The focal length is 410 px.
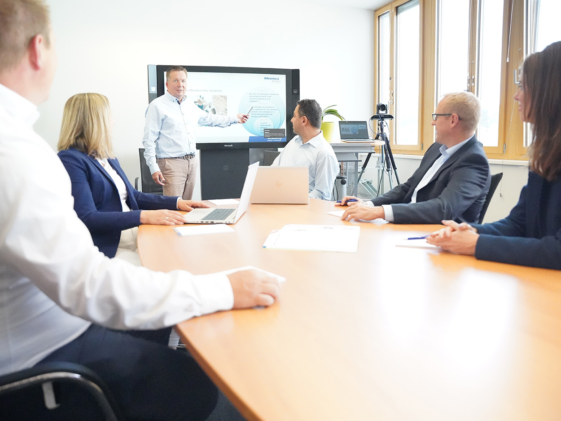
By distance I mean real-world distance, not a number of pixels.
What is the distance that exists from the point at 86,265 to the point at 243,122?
371 centimetres

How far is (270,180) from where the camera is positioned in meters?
2.26

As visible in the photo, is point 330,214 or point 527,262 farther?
point 330,214

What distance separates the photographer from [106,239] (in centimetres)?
182

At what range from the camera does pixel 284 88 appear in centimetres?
433

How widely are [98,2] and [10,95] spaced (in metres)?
4.74

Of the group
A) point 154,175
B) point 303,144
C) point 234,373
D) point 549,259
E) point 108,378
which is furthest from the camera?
point 154,175

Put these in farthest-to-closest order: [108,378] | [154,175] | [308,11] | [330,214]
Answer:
1. [308,11]
2. [154,175]
3. [330,214]
4. [108,378]

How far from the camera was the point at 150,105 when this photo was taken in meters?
3.84

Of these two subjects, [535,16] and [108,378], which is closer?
[108,378]

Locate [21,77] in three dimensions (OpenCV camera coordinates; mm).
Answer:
(-487, -250, 781)

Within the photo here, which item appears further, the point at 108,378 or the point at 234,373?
the point at 108,378

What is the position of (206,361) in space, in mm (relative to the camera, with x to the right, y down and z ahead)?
(-111, 226, 622)

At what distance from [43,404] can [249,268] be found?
1.41ft

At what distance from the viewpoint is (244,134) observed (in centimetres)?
436

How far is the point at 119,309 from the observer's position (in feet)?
2.24

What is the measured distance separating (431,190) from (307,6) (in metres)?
4.50

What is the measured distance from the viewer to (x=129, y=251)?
6.18 feet

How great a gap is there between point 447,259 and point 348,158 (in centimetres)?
333

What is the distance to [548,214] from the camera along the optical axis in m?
1.22

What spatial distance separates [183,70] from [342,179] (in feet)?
6.24

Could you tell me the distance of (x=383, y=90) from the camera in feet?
19.7

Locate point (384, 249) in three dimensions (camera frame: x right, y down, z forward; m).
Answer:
(0.32, 0.12, 1.26)
